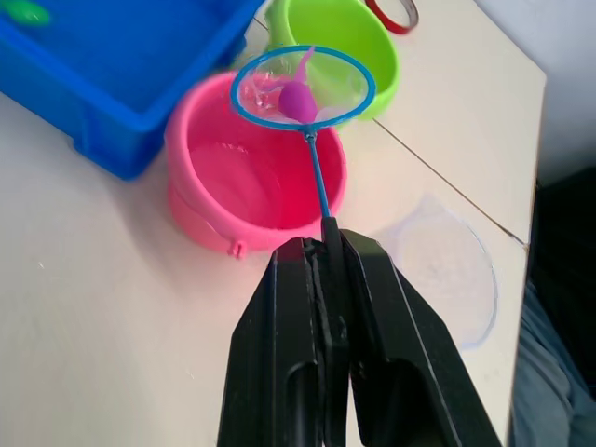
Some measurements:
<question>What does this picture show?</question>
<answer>A black gripper holds a small blue net with a purple toy in it above a pink bucket on a pale tabletop.</answer>
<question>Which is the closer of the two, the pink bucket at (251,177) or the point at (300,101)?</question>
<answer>The point at (300,101).</answer>
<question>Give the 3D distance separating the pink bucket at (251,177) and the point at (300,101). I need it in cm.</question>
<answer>11.2 cm.</answer>
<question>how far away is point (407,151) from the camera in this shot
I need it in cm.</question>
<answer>41.0 cm.</answer>
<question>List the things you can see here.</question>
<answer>Black gripper, blue net, purple toy, pink bucket, green bucket, blue bin, clear round plastic item, red ring-shaped item, pale table</answer>
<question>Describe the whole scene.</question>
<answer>A black gripper reaches over a pale table, holding a blue-rimmed net that has a purple toy in it. Beneath the net is a pink bucket, with a lime green bucket behind it and a blue bin holding something green to the left. A clear round plastic item lies on the table to the right, and some blue-grey fabric shows past the table's edge.</answer>
